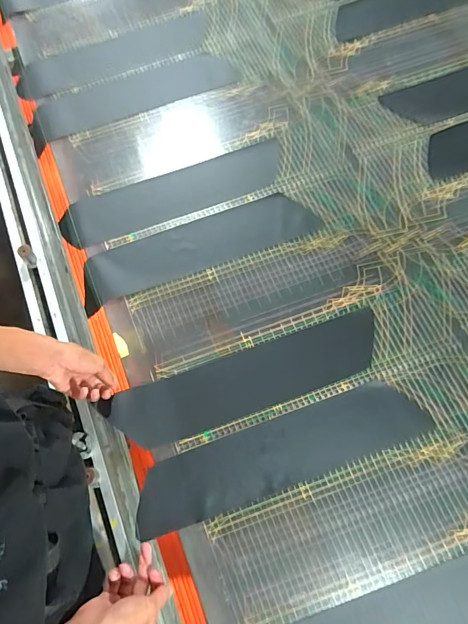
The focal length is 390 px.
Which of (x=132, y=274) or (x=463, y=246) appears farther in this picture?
(x=463, y=246)

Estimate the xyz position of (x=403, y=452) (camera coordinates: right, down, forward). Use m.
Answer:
(0.255, 0.225, 0.635)

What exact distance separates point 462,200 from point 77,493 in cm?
85.5

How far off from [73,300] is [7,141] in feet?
1.296

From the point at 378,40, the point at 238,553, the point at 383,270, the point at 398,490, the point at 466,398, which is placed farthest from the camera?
the point at 378,40

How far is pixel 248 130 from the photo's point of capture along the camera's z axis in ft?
2.839

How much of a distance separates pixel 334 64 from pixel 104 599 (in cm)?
108.8

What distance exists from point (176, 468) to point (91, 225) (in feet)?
1.534

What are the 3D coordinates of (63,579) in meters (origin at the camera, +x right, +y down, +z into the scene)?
(-0.196, 0.308, 0.390)

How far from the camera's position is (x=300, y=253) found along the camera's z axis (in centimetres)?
75.9

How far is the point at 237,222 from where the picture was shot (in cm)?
76.7

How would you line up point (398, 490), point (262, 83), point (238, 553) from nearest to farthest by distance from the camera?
point (238, 553) < point (398, 490) < point (262, 83)

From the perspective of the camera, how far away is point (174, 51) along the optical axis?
0.928 metres

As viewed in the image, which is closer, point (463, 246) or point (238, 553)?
point (238, 553)

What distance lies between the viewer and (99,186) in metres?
0.769

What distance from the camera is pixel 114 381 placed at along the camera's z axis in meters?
0.594

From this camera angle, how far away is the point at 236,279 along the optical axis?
72.5 centimetres

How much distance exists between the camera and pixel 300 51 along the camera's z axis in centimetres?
95.8

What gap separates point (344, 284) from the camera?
74.4 centimetres

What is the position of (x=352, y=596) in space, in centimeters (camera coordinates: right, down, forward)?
(16.1, 40.1, 53.6)

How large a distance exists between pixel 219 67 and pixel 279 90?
0.469ft

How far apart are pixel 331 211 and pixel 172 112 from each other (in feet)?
1.294

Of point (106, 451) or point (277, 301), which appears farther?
point (277, 301)
